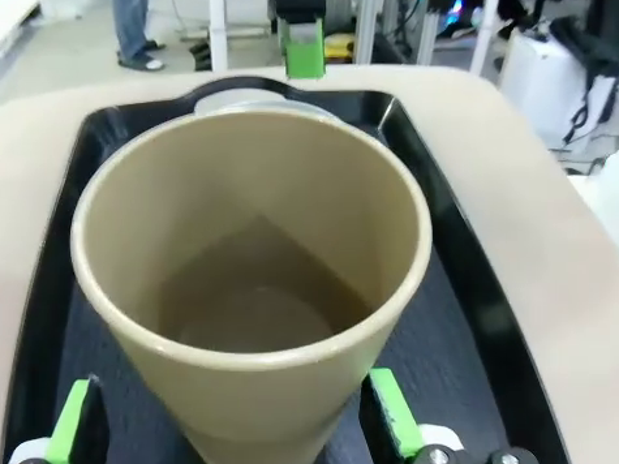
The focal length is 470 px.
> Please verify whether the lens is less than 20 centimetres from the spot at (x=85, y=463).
yep
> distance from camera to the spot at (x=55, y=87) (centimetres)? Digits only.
208.7
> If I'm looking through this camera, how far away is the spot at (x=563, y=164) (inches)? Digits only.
77.7
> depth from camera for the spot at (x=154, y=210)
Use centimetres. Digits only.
12.6
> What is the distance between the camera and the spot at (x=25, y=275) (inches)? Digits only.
11.5
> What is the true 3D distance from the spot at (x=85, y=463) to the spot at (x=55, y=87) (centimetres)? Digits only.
246.8
